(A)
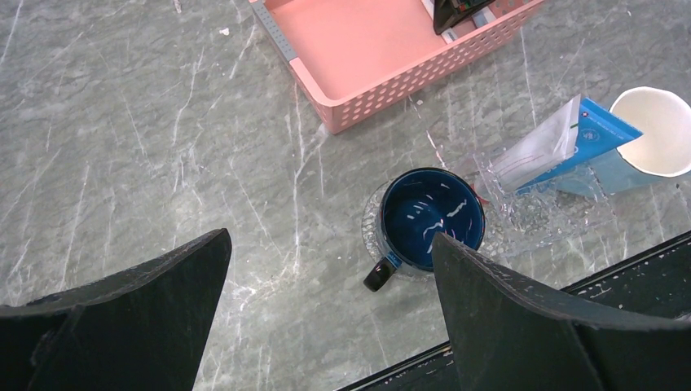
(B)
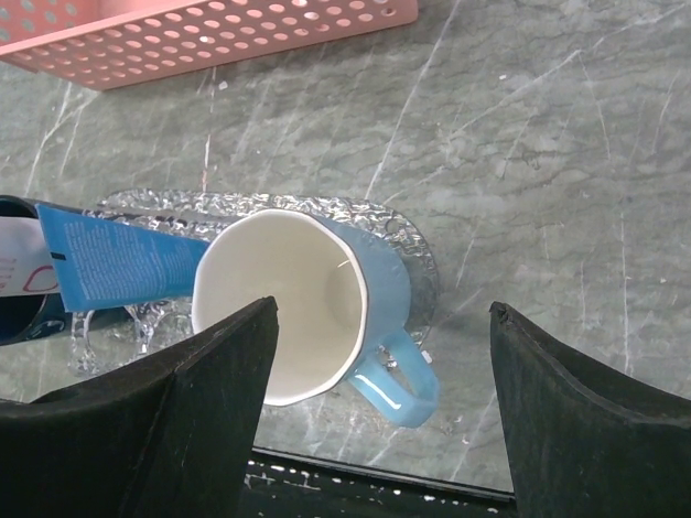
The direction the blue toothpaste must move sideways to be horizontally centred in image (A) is left.
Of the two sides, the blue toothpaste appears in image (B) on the left.
